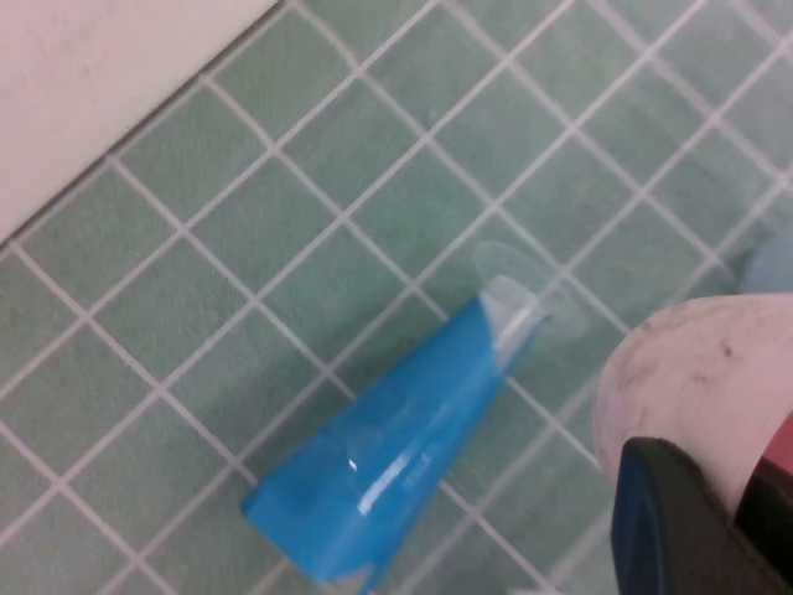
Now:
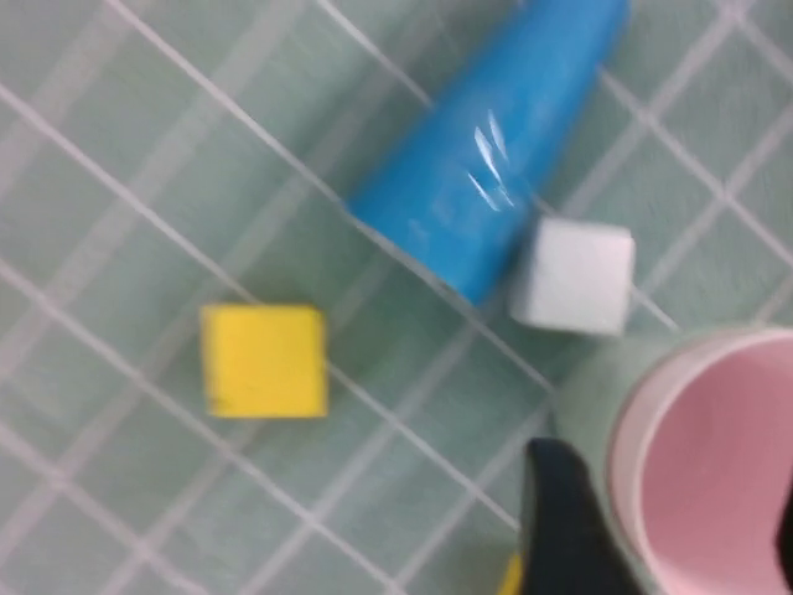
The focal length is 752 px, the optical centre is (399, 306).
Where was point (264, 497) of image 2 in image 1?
out of view
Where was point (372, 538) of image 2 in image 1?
out of view
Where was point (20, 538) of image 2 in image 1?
out of view
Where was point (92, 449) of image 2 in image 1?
out of view
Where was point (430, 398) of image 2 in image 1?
out of view
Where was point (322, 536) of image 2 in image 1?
out of view
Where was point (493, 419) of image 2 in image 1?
out of view
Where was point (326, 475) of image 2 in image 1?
out of view
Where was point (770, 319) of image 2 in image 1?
out of view
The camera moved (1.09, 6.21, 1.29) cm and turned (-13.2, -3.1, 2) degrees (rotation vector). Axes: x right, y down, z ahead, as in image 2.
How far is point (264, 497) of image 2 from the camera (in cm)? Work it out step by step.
In image 1: out of view, so can't triangulate
Estimated depth ≈ 32.1 cm
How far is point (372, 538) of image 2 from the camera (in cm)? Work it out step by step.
In image 1: out of view, so can't triangulate
Estimated depth ≈ 32.3 cm
